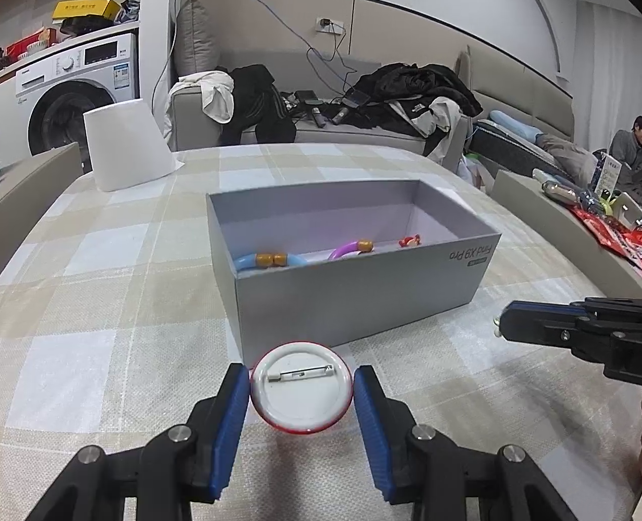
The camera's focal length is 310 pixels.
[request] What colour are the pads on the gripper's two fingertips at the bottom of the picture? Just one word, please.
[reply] Blue
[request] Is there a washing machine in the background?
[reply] Yes, there is a front-loading washing machine at the upper left.
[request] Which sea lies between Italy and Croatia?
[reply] The Adriatic Sea
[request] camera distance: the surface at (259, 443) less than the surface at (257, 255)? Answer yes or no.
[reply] yes
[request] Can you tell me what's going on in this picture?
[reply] A robot gripper holds a round pin-back badge in front of an open grey box on a checked tablecloth, with a cluttered living space behind.
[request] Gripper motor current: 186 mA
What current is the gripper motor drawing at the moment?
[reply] 186 mA
